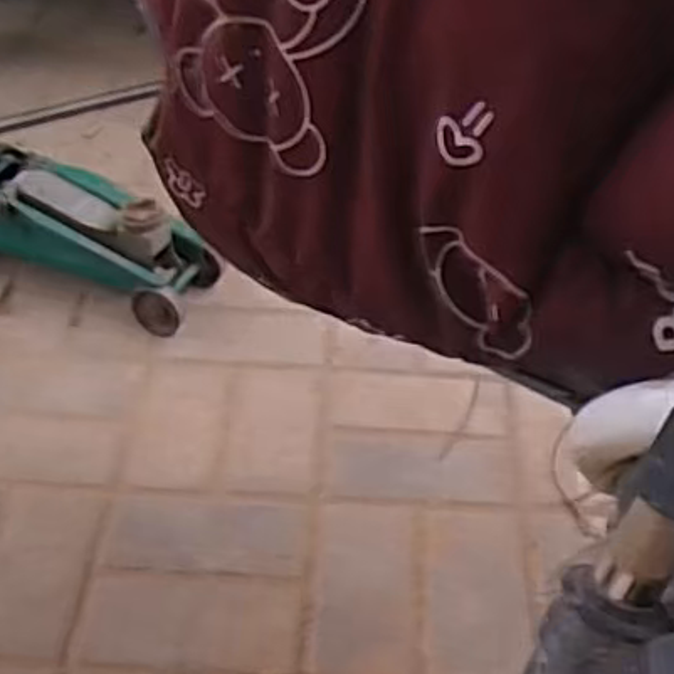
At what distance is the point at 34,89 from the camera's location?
182.7cm

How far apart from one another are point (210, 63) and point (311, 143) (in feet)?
0.270

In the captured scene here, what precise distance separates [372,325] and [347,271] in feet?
0.161

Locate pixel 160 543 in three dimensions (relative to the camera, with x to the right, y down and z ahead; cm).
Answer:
(-16.4, 19.2, 92.5)

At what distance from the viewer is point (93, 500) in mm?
968

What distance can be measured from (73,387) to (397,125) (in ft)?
2.136

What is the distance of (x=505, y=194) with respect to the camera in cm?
54.1

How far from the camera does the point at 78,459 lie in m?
1.015

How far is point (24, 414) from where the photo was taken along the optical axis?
1.069 meters

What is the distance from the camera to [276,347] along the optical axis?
1.160m

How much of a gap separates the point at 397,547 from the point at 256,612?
0.145 m

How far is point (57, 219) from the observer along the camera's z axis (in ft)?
3.896

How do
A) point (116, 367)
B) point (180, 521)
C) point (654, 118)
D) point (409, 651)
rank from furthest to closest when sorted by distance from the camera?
point (116, 367)
point (180, 521)
point (409, 651)
point (654, 118)

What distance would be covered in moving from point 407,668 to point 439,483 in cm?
22.1

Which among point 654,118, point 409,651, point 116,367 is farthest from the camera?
point 116,367

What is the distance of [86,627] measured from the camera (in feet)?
2.801

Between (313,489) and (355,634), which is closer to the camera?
(355,634)

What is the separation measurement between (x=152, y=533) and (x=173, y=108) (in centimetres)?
43.5

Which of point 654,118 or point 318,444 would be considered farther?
point 318,444

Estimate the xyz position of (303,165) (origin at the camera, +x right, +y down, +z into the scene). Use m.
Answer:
(-0.021, -0.103, 0.616)

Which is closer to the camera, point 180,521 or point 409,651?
point 409,651

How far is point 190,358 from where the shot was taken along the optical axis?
3.731 ft

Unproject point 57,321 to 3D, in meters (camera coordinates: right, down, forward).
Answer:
(-0.332, -0.018, 1.189)
